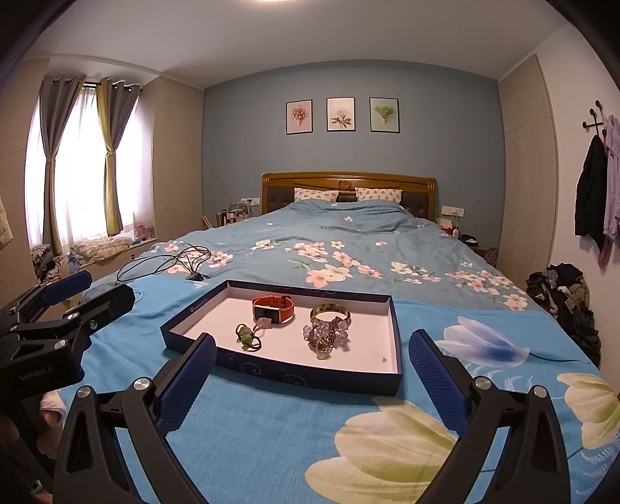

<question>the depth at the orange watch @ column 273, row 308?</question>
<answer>About 33.9 cm.</answer>
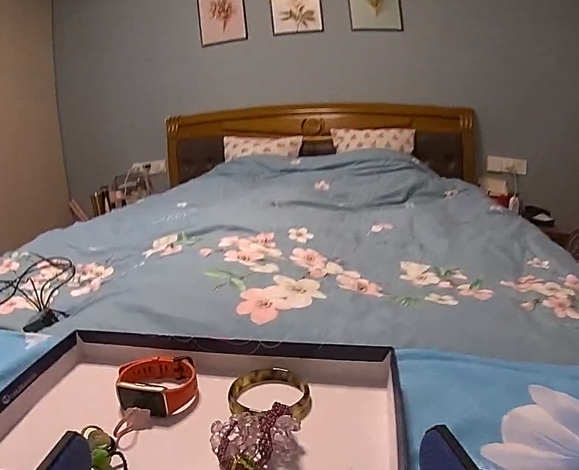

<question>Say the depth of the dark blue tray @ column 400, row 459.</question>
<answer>About 19.5 cm.</answer>
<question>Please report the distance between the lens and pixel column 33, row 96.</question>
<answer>About 233.9 cm.</answer>
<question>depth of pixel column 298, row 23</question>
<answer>About 217.0 cm.</answer>
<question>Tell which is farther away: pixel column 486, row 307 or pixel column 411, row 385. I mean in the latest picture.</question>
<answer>Pixel column 486, row 307.</answer>
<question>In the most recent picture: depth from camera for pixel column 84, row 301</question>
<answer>About 70.5 cm.</answer>
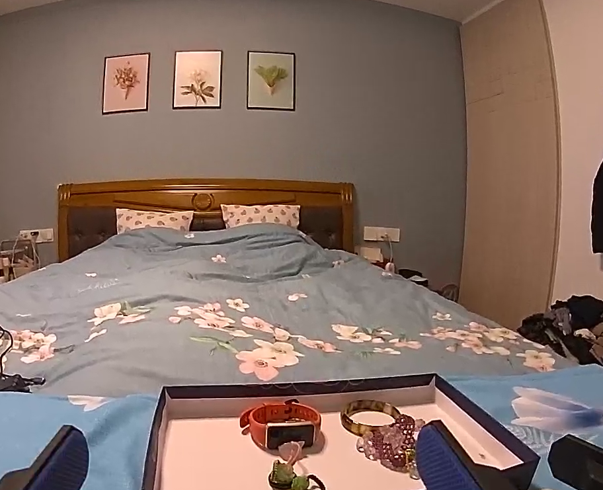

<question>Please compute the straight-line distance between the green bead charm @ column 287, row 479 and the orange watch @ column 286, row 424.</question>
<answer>About 5.6 cm.</answer>
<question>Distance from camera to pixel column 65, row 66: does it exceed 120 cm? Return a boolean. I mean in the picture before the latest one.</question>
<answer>True</answer>
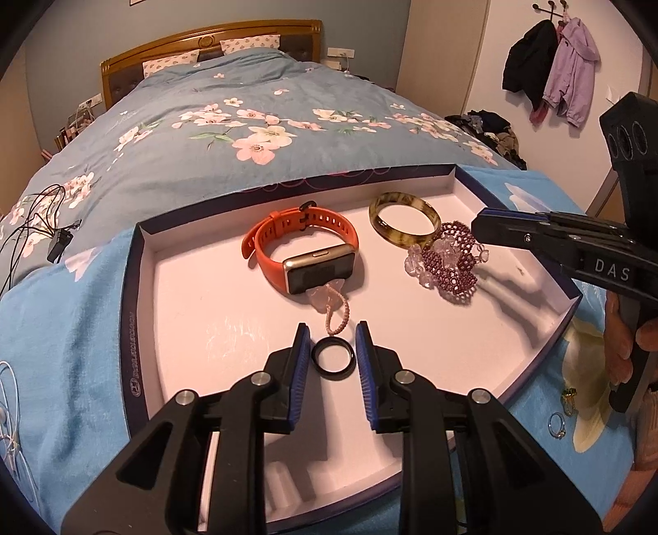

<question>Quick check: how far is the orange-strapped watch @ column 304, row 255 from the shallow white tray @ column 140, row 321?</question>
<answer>About 10.3 cm.</answer>
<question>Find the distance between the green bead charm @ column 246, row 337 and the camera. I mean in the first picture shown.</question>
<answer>About 29.0 cm.</answer>
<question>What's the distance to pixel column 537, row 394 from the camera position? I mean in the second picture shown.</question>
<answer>About 27.0 cm.</answer>
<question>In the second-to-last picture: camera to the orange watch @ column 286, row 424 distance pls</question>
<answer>About 31.4 cm.</answer>
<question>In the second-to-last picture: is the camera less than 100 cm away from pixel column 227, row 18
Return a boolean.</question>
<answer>False</answer>
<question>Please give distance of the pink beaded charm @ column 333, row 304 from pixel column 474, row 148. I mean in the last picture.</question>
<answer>About 72.8 cm.</answer>
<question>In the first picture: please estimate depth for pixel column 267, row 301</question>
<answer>About 39.3 cm.</answer>
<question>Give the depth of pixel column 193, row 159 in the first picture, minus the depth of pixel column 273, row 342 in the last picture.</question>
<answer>235.5 cm.</answer>
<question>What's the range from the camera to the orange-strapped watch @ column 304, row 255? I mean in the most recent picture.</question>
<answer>About 13.6 cm.</answer>
